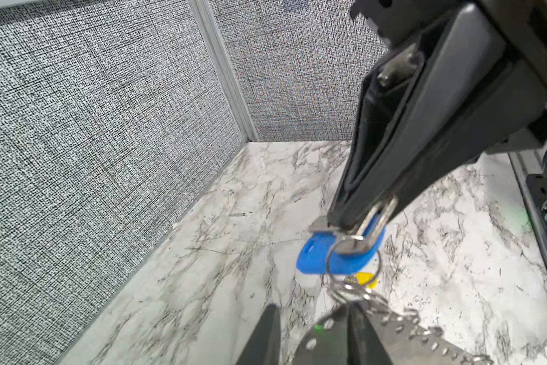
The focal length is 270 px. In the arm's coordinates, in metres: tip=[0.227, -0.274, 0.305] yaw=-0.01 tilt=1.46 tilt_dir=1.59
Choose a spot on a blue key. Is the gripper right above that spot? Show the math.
Blue key: at (320, 256)
Going straight down, the gripper lands at: (317, 341)
Offset right in the picture ≈ 0.006 m
Offset up in the picture ≈ 0.020 m
Picture right, in the arm's axes = (cos(yaw), sin(yaw)) = (cos(-0.01), sin(-0.01)) = (1.000, -0.010)
Picture up, in the arm's axes = (-sin(yaw), cos(yaw)) = (0.010, 1.000)
Move = offset right * picture right + offset up * picture up = 0.006 * (1.000, -0.010) + 0.020 * (0.010, 1.000) = (0.006, 0.020) m
Target = tip + move = (0.227, -0.274) + (0.006, 0.020) = (0.233, -0.254) m
Length of the move = sqrt(0.006^2 + 0.020^2) = 0.021 m
Lined up (within 0.02 m)? 0.021 >= 0.02, so no
